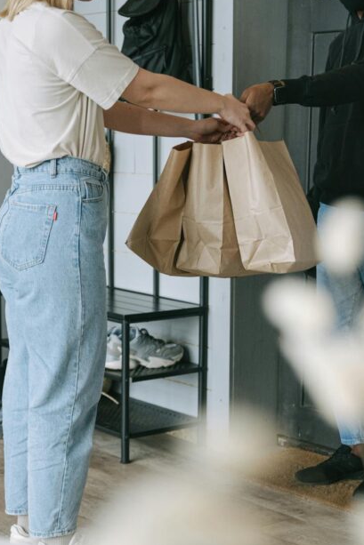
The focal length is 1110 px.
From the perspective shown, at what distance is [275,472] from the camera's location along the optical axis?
3.91 metres

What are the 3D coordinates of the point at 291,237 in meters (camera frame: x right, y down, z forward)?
(0.29, -0.09, 2.93)

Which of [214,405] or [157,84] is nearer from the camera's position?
[157,84]

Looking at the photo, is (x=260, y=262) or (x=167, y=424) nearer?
(x=260, y=262)

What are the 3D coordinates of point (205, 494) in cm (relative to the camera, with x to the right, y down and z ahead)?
(1, 9, 44)

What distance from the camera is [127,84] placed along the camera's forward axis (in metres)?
2.59

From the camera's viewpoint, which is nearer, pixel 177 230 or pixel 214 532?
pixel 214 532

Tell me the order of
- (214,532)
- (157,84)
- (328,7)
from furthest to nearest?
(328,7) → (157,84) → (214,532)

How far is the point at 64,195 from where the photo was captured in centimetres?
258

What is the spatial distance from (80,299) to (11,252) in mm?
196

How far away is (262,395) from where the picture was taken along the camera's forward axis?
4.25 m

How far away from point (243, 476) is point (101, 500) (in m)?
0.47

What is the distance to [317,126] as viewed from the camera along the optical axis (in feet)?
13.4

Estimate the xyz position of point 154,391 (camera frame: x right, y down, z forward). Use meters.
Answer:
(-0.12, 0.50, 4.61)

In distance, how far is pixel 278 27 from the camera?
4117 mm

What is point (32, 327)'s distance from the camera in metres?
2.65

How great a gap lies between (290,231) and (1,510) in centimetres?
137

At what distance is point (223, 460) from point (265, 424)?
0.06 meters

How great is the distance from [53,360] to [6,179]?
2.52 metres

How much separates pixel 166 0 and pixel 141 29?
15cm

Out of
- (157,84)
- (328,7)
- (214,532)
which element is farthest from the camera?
(328,7)

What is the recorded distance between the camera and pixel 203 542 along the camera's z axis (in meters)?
0.46

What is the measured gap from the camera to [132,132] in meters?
2.98
